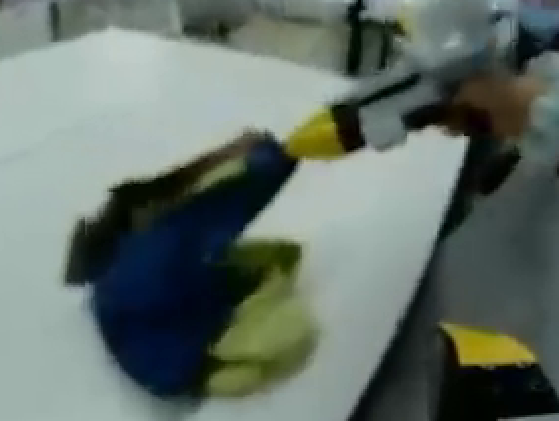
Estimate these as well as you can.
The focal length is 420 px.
How much distance separates the camera from point (427,58), in inches? Number only.
=> 10.7
What's farther from the viewpoint: point (332,289) or point (68,113)?
=> point (68,113)
Which is further into the scene, point (255,198) or point (143,22)?
=> point (143,22)
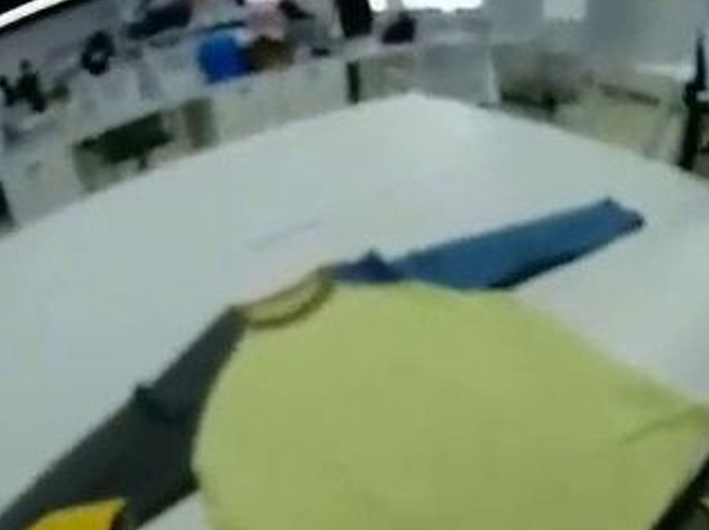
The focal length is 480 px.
How much distance separates the camera from point (227,119), in inches? Number only.
=> 93.9
What's farther from the viewpoint: point (173,446) or point (354,260)?
=> point (354,260)
Which is further into the scene, point (258,148) or point (618,356)?
=> point (258,148)
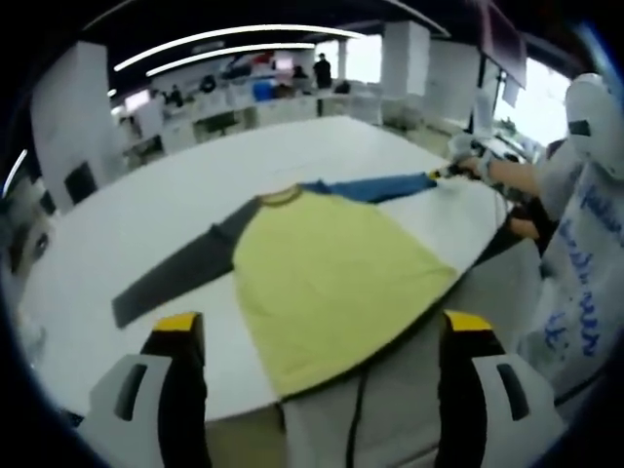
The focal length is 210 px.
How much distance separates the camera from point (272,377), in inches? Number only.
=> 8.6
What's farther from the viewpoint: point (215,65) or point (179,222)?
=> point (215,65)
Which is further into the scene, point (361,312) or point (241,230)?
=> point (241,230)
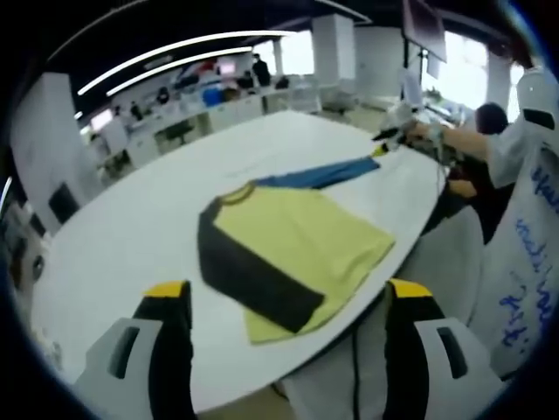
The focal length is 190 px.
How much distance separates the camera from point (394,238), in inches? Number only.
=> 14.9
What's farther from the viewpoint: point (322,63) or point (181,63)?
=> point (181,63)
Which is further into the scene, point (369,63) or point (382,164)?
=> point (369,63)
